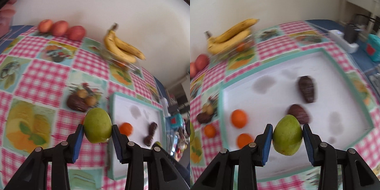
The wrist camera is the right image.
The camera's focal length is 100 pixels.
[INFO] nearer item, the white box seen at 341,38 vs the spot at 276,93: the spot at 276,93
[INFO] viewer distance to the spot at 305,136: 10.0 cm
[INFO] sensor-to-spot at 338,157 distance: 6.0 cm
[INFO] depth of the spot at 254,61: 26.8 cm
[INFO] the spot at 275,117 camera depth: 19.0 cm
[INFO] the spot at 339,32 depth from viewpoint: 27.3 cm
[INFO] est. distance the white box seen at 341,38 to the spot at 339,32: 5.2 cm
